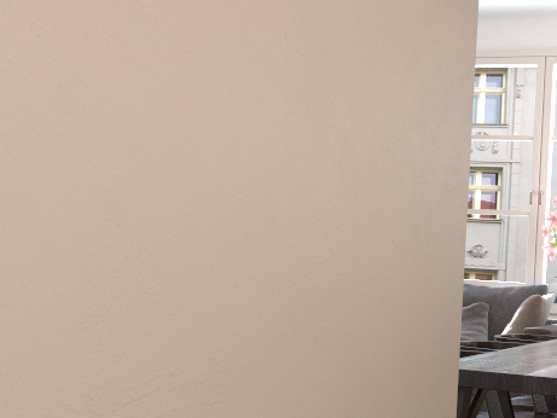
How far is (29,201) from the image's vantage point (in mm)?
589

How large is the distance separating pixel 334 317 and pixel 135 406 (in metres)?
0.30

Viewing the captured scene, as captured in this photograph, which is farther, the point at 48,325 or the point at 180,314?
the point at 180,314

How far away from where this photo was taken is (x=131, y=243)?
67cm

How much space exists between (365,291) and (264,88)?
0.27m

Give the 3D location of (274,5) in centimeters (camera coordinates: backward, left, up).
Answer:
(-83, 0, 16)

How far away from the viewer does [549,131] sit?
728cm

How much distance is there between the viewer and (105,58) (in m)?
0.64

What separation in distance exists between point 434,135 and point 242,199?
0.43 meters

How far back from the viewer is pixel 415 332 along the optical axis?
1139 mm

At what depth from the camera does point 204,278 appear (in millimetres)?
751

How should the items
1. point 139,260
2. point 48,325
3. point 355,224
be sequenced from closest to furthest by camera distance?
point 48,325
point 139,260
point 355,224

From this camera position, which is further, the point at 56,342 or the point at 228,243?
the point at 228,243

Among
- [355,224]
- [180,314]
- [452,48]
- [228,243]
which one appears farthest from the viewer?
[452,48]

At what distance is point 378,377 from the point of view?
1049mm

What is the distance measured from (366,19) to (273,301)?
0.30 meters

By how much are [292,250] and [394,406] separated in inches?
11.7

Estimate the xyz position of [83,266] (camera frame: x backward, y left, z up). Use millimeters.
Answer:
(-632, 111, -33)

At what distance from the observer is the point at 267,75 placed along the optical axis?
32.4 inches

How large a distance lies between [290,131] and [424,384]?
17.0 inches

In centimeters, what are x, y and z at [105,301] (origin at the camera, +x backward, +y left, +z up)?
(-65, 10, -6)

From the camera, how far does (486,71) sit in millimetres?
63567

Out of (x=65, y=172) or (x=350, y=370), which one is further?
(x=350, y=370)
